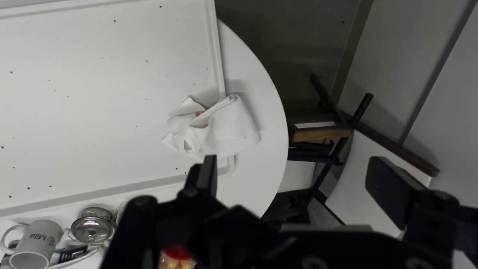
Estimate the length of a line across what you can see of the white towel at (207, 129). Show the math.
Actual size ≈ 17.0 cm
Endpoints: (187, 97), (225, 159)
Size in the image = sqrt((225 - 187)^2 + (159 - 97)^2) = 73 px
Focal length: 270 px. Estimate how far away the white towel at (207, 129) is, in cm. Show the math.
Depth = focal length * actual size / size in the image = 270 * 17.0 / 73 = 62.9 cm
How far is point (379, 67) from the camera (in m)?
1.24
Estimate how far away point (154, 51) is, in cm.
53.8
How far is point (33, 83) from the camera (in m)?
0.53
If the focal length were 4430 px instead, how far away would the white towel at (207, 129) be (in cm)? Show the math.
Depth = focal length * actual size / size in the image = 4430 * 17.0 / 73 = 1031.6 cm
